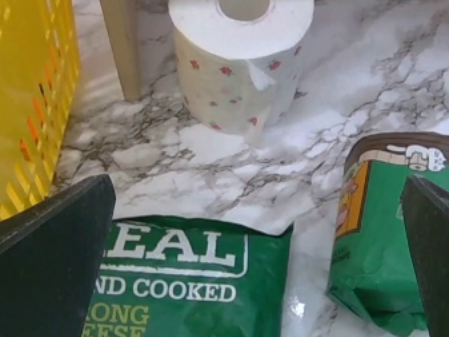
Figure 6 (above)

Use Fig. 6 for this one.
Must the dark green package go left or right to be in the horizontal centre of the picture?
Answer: left
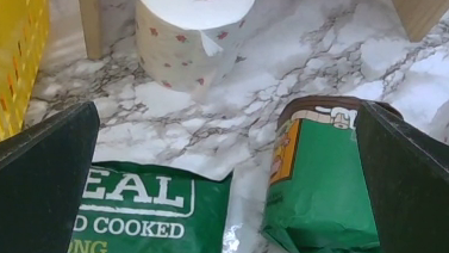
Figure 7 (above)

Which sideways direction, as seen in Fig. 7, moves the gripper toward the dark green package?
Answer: right
